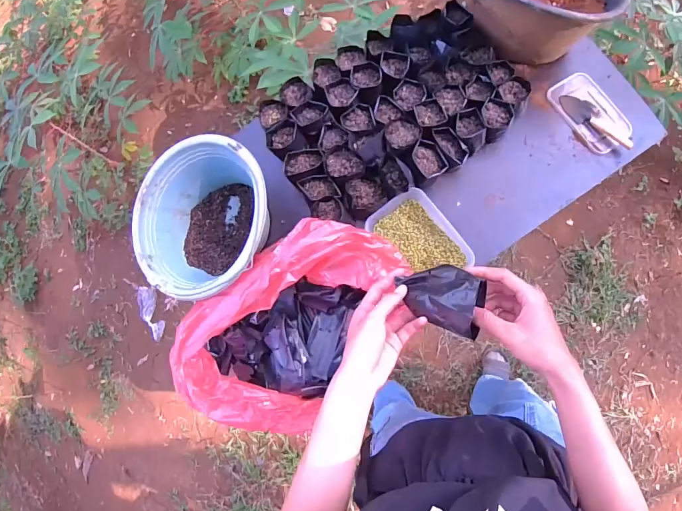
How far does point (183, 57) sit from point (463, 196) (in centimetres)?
122.6

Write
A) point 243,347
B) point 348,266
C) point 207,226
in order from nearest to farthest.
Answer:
point 348,266 → point 243,347 → point 207,226

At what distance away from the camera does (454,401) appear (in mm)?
1354

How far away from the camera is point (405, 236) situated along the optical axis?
0.699m

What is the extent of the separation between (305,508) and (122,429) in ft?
5.505

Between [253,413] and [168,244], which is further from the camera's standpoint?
[168,244]

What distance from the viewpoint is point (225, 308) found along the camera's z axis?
61.4 centimetres

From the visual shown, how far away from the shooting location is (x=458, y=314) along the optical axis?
42.0 centimetres

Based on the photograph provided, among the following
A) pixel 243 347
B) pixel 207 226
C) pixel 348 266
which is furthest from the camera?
pixel 207 226

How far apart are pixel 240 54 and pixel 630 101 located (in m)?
1.204

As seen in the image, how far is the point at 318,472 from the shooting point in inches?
15.74

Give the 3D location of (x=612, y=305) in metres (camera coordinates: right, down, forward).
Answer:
(1.012, 0.180, 1.289)

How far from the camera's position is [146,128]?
181.7 centimetres

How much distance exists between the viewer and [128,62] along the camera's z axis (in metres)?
2.169

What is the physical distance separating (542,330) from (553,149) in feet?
1.495

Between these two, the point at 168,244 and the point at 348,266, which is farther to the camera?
the point at 168,244

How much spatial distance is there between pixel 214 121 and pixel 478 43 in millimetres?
1337

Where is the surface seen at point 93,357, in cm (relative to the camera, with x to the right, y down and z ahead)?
(-122.1, 43.5, 166.2)

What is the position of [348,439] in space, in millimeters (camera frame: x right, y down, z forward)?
(1, 202, 422)

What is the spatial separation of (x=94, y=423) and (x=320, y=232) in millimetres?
1746

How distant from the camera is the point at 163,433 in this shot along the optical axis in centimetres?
156.7

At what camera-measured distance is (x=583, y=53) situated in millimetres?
703

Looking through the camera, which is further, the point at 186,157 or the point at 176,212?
the point at 176,212
